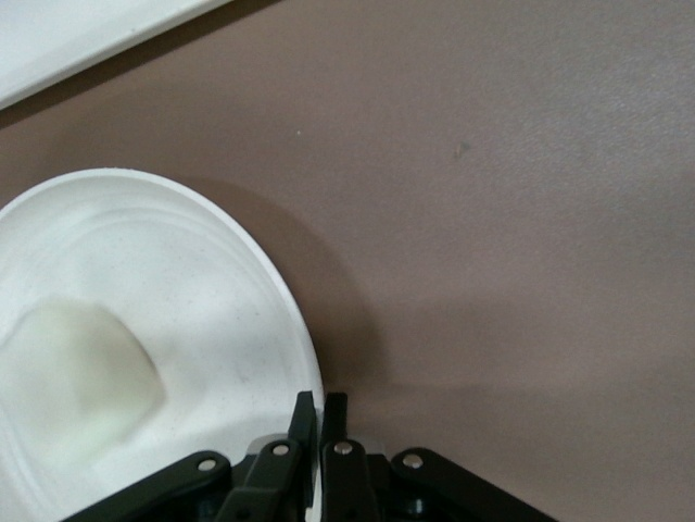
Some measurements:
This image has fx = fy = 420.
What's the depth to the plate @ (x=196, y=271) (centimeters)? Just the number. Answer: 17.6
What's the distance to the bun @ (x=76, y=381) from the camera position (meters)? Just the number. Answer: 0.195
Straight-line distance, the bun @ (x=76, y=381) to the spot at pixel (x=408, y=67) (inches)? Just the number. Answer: 7.8
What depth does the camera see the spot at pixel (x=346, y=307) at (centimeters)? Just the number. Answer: 15.9
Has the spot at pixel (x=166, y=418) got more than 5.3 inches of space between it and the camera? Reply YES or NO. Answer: YES
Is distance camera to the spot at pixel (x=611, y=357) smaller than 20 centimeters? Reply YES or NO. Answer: YES
